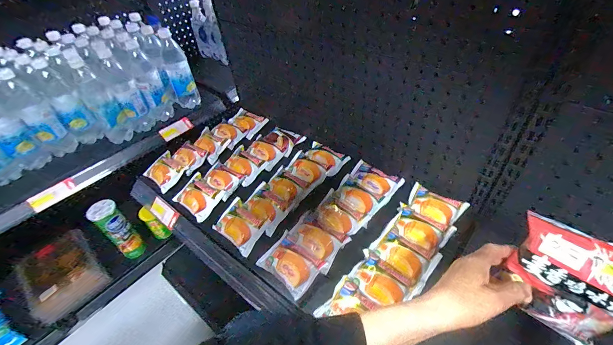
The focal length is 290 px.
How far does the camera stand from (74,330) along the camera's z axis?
81.4cm

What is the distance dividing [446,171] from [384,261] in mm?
210

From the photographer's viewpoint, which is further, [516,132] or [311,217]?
[311,217]

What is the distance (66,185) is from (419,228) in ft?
2.55

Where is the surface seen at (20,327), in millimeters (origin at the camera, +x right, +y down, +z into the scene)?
(-716, 389, 748)

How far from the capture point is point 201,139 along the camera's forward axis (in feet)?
2.44

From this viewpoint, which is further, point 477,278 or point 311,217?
point 311,217

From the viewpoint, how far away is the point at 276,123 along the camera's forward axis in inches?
30.65

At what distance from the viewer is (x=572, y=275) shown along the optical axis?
31.6cm

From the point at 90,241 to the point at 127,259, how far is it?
0.372 feet

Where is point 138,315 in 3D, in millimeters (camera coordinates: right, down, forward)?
(-518, 442, 913)

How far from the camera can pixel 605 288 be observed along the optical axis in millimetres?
297

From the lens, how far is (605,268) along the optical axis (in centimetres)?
29.9

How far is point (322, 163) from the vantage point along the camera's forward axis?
648mm

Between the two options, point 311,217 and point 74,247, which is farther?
point 74,247

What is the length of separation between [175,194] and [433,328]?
1.823 feet

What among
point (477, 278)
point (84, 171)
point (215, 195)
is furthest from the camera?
point (84, 171)

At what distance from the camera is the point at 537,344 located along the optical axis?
1.265 feet

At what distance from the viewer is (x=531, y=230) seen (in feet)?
1.10

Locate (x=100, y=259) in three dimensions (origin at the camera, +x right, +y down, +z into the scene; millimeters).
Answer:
(-598, 253, 860)

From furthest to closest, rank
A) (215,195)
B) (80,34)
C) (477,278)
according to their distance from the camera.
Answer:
(80,34)
(215,195)
(477,278)

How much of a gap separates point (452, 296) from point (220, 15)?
0.71 m

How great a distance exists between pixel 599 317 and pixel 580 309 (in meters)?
0.02
